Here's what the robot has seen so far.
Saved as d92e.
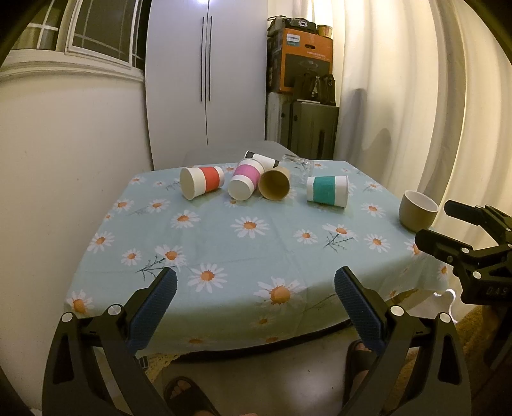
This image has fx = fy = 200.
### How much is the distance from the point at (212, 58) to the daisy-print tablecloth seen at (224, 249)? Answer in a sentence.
I get 1578 millimeters.

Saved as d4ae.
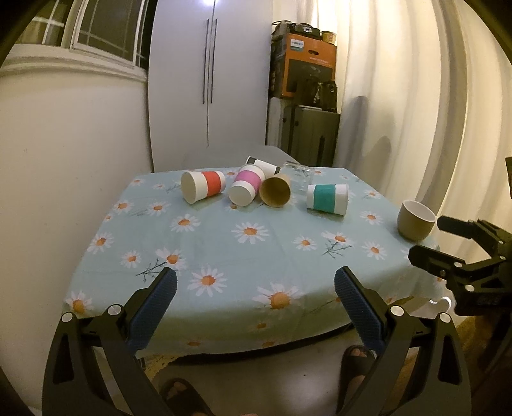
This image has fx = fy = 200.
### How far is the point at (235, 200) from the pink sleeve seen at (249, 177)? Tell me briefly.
~61 millimeters

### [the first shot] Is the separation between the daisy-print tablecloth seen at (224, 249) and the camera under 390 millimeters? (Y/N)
Y.

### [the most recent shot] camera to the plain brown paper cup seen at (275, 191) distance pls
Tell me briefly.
450 millimeters, roughly.

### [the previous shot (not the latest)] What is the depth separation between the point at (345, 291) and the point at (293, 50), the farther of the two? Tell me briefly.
About 938 millimeters.

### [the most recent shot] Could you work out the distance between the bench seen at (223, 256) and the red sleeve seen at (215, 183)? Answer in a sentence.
I'd say 201 millimeters.

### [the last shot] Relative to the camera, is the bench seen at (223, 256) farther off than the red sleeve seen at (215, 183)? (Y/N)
N.

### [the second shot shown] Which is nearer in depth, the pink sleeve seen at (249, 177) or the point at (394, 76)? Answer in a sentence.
Pretty sure it's the pink sleeve seen at (249, 177).

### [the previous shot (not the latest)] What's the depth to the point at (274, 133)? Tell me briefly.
About 1504 millimeters.

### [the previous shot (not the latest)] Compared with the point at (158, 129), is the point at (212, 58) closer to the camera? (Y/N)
Y.

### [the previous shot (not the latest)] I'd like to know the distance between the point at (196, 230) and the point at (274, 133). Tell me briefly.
About 1366 millimeters.

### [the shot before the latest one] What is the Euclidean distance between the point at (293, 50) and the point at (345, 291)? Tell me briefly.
Straight line: 1541 millimeters.

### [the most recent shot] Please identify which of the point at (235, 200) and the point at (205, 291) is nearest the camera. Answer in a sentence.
That's the point at (205, 291).

